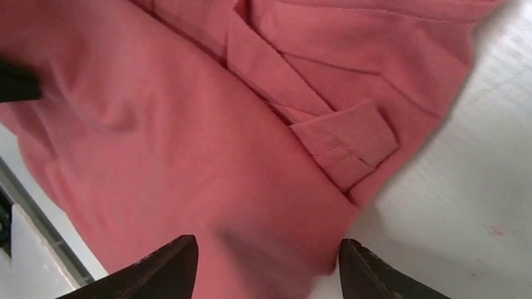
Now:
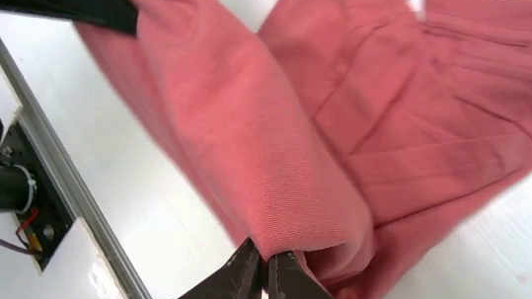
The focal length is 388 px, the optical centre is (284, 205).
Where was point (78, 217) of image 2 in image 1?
[14, 204]
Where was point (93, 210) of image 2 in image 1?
[26, 194]
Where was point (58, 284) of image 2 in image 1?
[27, 274]
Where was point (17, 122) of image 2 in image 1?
out of view
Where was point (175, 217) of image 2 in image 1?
hidden
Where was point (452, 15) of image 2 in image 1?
out of view
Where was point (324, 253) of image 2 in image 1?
moved
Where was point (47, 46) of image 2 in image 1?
out of view
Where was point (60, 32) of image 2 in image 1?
out of view
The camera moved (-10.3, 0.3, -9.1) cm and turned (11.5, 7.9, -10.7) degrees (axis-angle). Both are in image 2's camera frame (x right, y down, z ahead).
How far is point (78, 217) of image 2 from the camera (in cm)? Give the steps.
In image 1: (14, 204)
Lens distortion: small
Corrected for the turn = (14, 204) rotated by (-11.5, -7.9, 10.7) degrees = (-79, 225)
Disparity in x = -79 - 78 = -157 px
Pixels from centre = -79 - 284 = -363 px
Depth = (focal length · move right - pixels from centre · move ahead) / disparity = (388 · (-10.3) - (-363) · (-9.1)) / (-157) = (-3996.4 - 3303.3) / (-157) = -7299.7 / (-157) = 46.5 cm
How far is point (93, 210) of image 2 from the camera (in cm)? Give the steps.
In image 1: (26, 194)
Lens distortion: small
Corrected for the turn = (26, 194) rotated by (-11.5, -7.9, 10.7) degrees = (-60, 216)
Disparity in x = -60 - 93 = -153 px
Pixels from centre = -60 - 284 = -344 px
Depth = (focal length · move right - pixels from centre · move ahead) / disparity = (388 · (-10.3) - (-344) · (-9.1)) / (-153) = (-3996.4 - 3130.4) / (-153) = -7126.8 / (-153) = 46.6 cm
